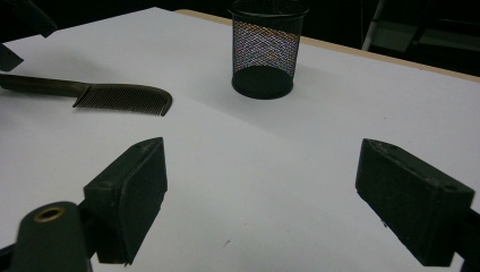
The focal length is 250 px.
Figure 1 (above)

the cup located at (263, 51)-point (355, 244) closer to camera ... point (355, 244)
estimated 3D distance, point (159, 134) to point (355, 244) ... 201 mm
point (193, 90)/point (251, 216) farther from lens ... point (193, 90)
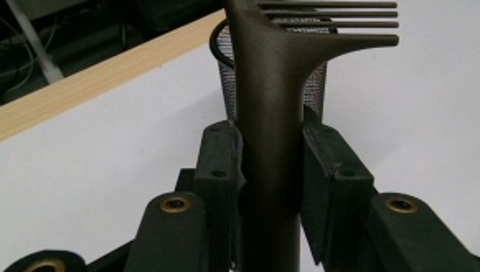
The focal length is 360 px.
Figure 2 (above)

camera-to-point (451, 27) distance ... 419 mm
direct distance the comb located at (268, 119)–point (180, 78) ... 328 mm
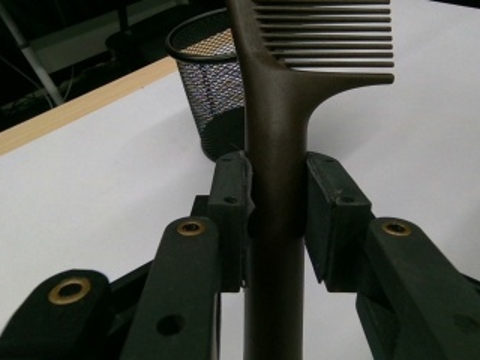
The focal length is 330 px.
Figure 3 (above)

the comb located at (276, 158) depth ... 85 mm
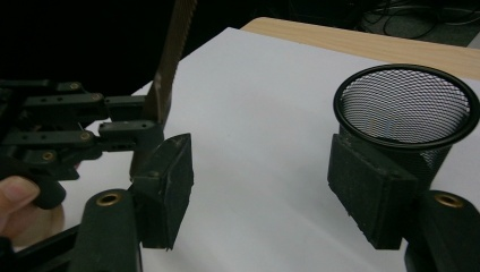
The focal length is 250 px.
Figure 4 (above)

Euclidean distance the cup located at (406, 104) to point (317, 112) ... 115 mm
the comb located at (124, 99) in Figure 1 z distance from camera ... 292 mm
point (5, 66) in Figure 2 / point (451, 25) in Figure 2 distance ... 1857 mm
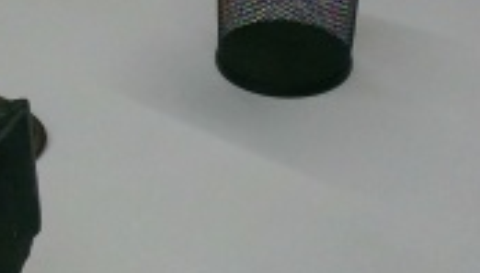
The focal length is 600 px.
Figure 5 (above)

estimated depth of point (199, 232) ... 258 mm
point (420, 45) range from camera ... 389 mm
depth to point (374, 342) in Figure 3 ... 65 mm
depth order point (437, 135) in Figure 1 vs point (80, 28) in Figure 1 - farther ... point (80, 28) in Figure 1
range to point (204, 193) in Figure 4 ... 289 mm
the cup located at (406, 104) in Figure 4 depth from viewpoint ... 220 mm
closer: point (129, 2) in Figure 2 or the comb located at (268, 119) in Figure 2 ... the comb located at (268, 119) in Figure 2
